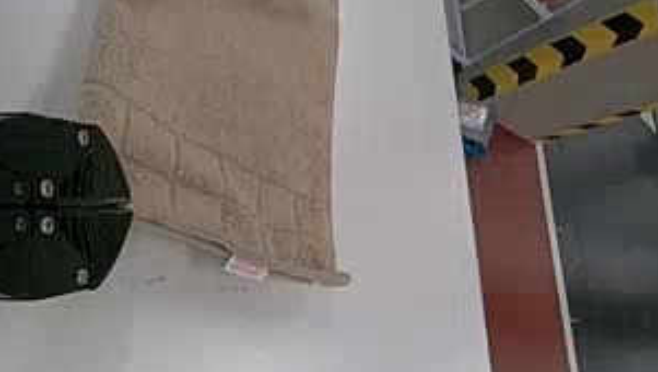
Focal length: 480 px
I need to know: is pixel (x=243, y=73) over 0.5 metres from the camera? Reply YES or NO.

NO.

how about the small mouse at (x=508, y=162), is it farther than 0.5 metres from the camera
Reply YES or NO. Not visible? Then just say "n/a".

n/a

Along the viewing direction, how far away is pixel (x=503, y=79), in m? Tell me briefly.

Its depth is about 2.25 metres.

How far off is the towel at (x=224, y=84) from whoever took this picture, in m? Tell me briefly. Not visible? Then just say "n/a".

Its depth is about 0.28 metres.

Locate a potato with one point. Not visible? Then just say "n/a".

n/a

